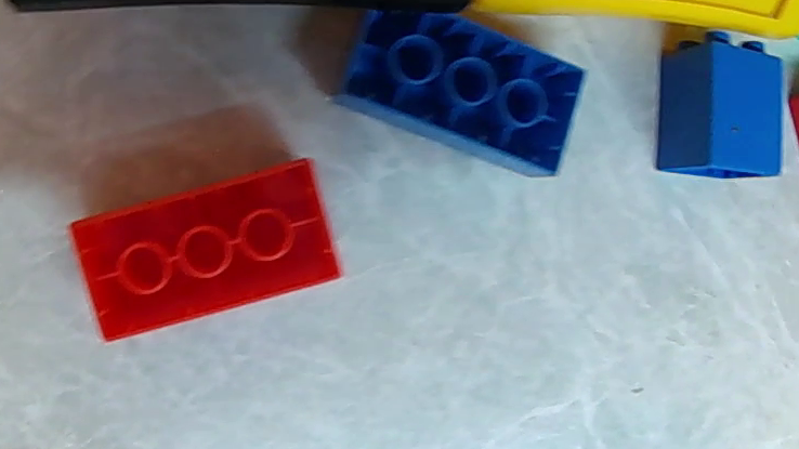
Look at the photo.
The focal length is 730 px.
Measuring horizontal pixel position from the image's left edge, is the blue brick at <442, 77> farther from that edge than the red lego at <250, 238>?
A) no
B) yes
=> B
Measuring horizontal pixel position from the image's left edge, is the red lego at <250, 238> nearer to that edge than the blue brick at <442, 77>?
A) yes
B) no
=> A
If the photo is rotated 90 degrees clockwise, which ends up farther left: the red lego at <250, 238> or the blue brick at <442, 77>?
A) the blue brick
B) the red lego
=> B
